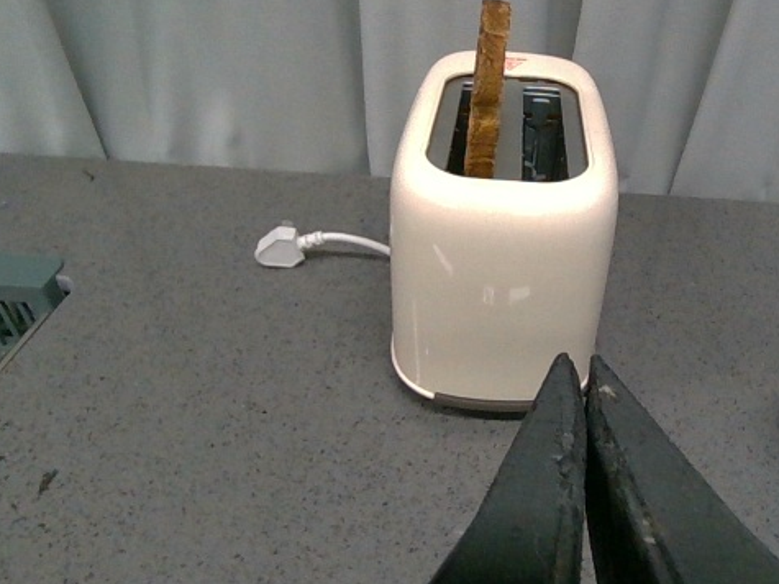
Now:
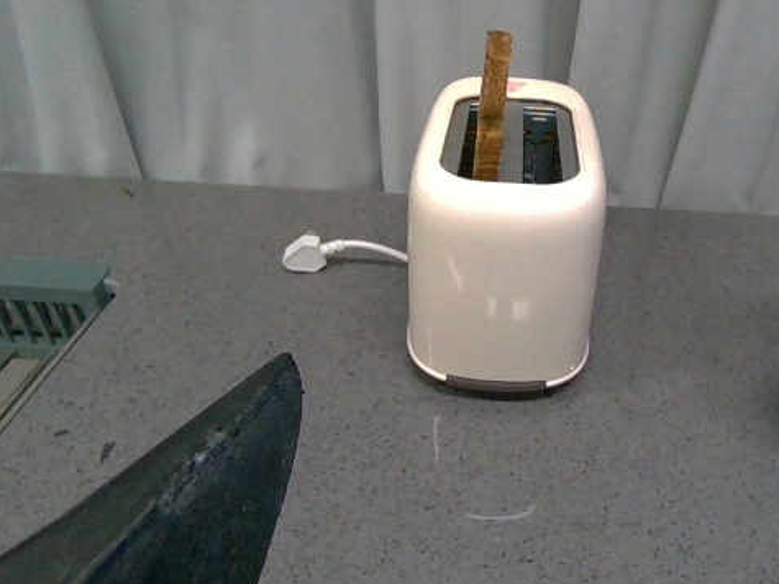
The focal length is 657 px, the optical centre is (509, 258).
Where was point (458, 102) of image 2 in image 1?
[449, 81]
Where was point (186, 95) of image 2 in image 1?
[150, 68]
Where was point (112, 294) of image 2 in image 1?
[66, 291]
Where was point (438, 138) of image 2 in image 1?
[425, 125]
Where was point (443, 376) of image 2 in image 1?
[431, 394]
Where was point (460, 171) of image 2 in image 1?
[449, 163]
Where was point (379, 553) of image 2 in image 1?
out of view
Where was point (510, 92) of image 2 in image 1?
[509, 70]
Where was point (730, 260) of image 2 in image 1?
[747, 254]
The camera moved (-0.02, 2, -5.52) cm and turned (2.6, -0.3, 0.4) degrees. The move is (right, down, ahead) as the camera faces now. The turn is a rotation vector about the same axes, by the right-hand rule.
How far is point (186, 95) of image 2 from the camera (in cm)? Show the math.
In image 1: (150, 68)
Lens distortion: small
With the camera's turn undone = (150, 68) rotated by (-2.6, 0.3, -0.4) degrees = (157, 103)
Disparity in x = 157 - 186 = -29 px
Pixels from centre = 157 - 509 = -352 px
Depth = (focal length * move right - pixels from centre * move ahead) / disparity = (657 * (-0.02) - (-352) * (-5.52)) / (-29) = (-13.14 - 1943.04) / (-29) = -1956.18 / (-29) = 67.5 cm
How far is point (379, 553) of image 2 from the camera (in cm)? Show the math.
In image 1: out of view, so can't triangulate
Depth ≈ 36.9 cm
